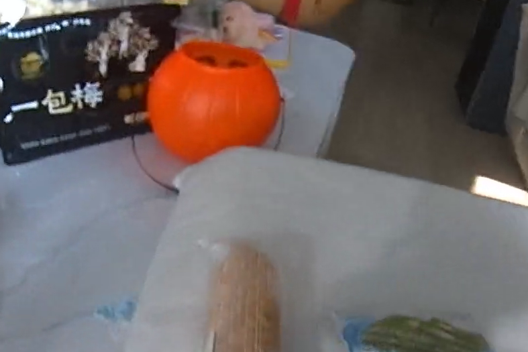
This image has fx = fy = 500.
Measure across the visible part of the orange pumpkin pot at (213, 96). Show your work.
Actual span ≈ 14.6 cm
Edge pixels: (148, 113), (276, 80)
Span in pixels = √((276 − 148)² + (113 − 80)²) = 132 px
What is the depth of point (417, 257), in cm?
33.7
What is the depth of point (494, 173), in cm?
166.2
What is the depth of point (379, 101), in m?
1.911
